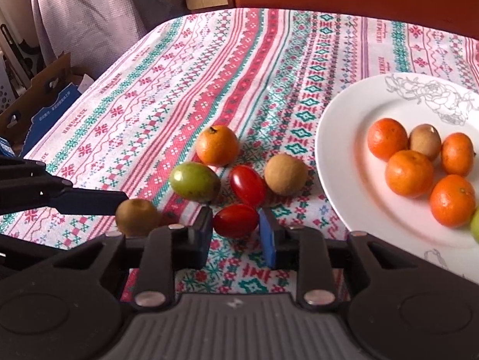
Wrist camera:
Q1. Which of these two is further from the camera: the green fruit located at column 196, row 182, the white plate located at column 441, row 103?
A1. That's the white plate.

